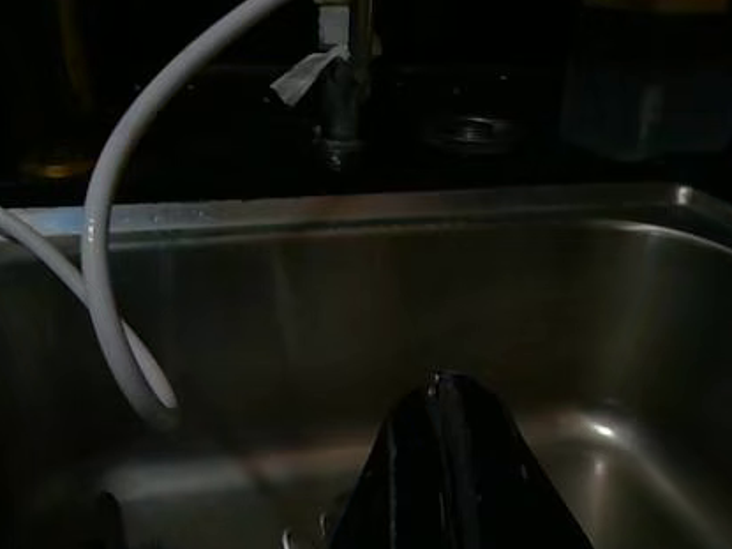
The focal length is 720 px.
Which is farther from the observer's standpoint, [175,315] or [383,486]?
[175,315]

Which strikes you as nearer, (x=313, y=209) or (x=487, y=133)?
(x=313, y=209)

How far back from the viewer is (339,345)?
1.670 ft

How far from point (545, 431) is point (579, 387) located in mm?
44

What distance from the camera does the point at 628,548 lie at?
0.479 m

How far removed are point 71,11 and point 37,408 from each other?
0.791 ft

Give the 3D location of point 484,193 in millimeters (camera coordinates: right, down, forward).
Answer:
(85, -59, 516)

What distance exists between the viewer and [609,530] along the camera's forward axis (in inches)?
19.45

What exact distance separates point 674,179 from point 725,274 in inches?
3.90

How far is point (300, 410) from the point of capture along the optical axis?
1.716 ft

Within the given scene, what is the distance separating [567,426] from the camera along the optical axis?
564mm

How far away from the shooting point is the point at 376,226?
1.599 ft

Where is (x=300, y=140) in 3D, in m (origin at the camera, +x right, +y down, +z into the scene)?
(-0.049, -0.100, 0.534)

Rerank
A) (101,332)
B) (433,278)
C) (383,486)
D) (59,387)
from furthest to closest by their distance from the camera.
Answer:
1. (433,278)
2. (59,387)
3. (101,332)
4. (383,486)

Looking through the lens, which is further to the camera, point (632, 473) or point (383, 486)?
point (632, 473)

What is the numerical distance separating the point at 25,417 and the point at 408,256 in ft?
0.871

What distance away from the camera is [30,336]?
16.66 inches

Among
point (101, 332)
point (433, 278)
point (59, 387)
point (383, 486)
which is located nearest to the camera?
point (383, 486)

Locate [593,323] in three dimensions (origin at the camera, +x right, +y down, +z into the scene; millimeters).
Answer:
(174, 38, 541)

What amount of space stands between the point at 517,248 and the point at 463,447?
0.443m

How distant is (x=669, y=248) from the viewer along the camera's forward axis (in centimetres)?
50.8

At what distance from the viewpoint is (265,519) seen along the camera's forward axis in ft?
1.620

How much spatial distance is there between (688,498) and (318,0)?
0.433 metres
